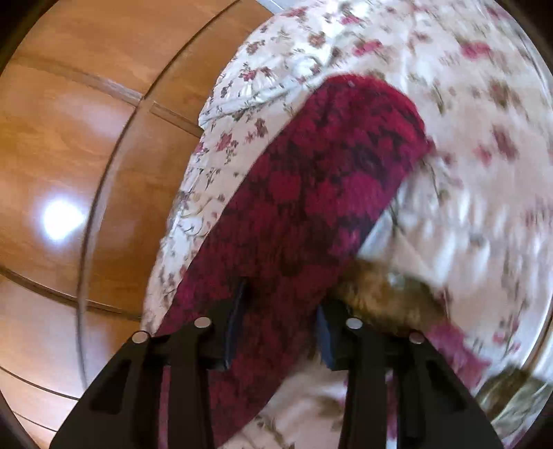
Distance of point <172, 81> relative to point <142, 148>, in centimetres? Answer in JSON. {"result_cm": 13.8}
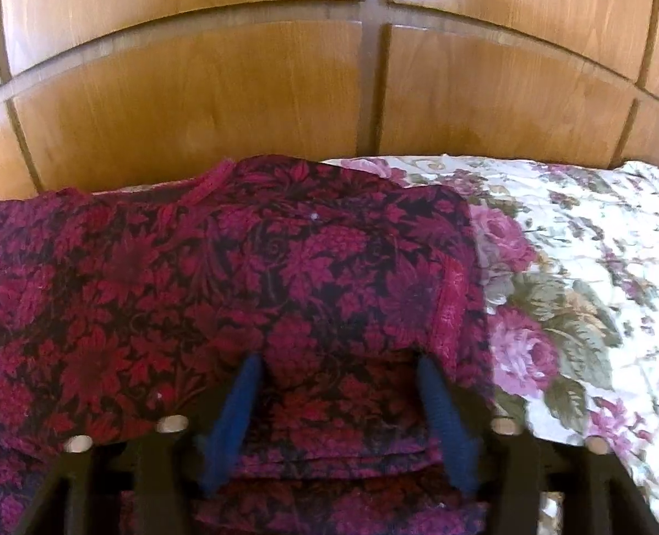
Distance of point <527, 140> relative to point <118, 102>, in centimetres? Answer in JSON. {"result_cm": 45.4}
